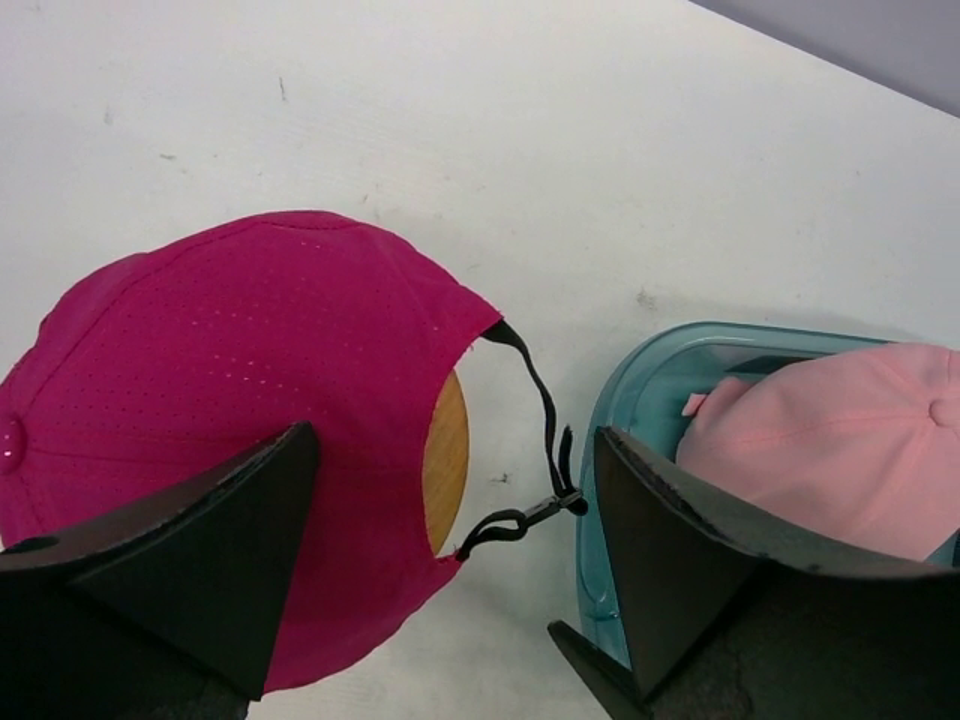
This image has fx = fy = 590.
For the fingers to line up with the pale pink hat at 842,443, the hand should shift 20 centimetres to the right.
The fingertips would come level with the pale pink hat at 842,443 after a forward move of 9 centimetres.
